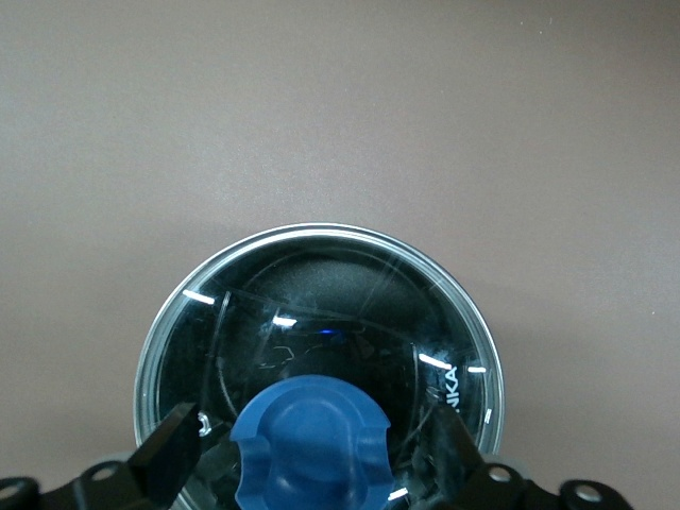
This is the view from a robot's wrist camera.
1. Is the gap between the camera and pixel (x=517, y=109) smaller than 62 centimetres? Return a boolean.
True
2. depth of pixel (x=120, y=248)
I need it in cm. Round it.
28 centimetres.
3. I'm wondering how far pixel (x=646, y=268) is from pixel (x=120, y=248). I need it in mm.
359 millimetres.
